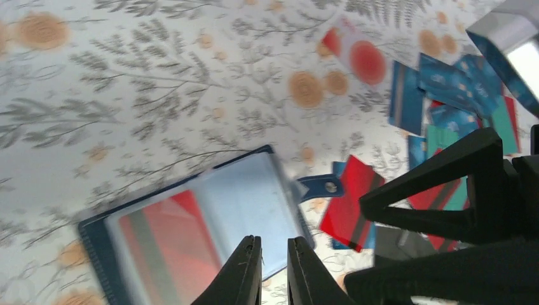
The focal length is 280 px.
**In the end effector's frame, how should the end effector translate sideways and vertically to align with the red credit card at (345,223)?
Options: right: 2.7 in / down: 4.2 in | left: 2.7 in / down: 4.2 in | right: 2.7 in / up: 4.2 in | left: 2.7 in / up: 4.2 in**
right: 2.7 in / down: 4.2 in

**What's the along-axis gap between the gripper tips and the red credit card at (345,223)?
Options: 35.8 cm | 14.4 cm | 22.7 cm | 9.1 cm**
14.4 cm

